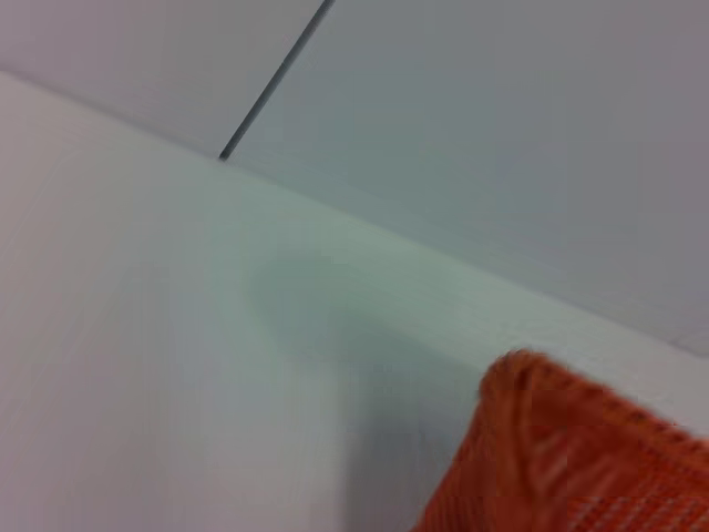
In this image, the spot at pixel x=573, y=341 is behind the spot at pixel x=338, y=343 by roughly one hundred thirty-nine millimetres.
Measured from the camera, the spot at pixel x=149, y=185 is three hundred twenty-one millimetres away.
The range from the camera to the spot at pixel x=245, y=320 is three hundred four millimetres.
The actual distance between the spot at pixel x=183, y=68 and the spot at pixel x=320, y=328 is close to one hundred forty-two millimetres.
